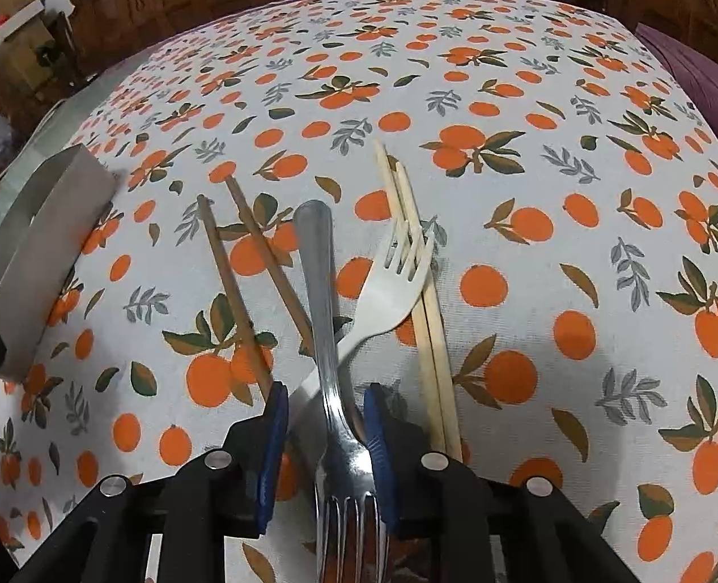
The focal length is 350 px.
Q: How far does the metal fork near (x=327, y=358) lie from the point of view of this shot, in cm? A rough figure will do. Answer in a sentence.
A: It's roughly 13cm from the lens.
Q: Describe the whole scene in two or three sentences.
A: A metal fork, a white plastic fork and two pairs of chopsticks, one brown and one pale, lie on a white cloth printed with oranges and leaves. A black gripper with two jaws reaches in from the bottom, and part of a grey box-like container shows at the left edge.
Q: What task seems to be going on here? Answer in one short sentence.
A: The gripper seems to be about to pick up a metal fork.
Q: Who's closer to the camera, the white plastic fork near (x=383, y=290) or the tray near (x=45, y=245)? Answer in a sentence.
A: The closer one is the white plastic fork.
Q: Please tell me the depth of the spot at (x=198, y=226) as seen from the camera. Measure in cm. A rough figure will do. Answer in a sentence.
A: Its depth is about 20cm.
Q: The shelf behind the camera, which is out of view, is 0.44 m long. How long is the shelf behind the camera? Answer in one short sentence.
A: The shelf is 0.44 m long.
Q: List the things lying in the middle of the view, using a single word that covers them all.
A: Utensils
